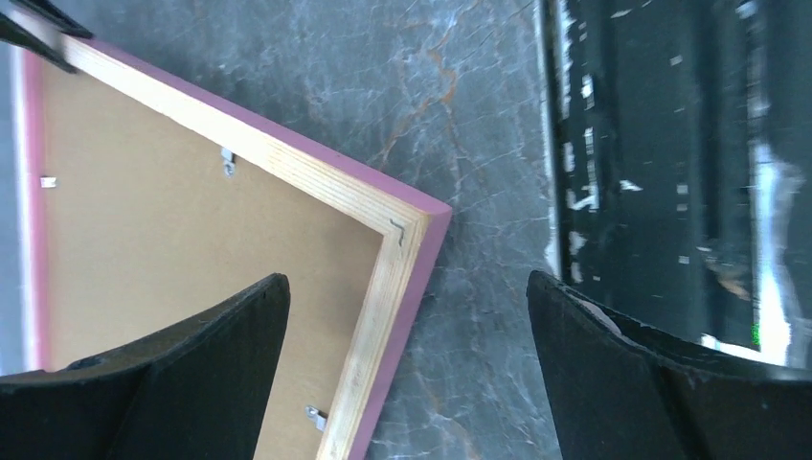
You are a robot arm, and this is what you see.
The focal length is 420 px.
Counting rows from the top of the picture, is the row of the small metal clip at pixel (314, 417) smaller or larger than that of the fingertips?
Larger
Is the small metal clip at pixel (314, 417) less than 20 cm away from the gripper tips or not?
Yes
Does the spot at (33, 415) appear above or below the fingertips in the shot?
Below
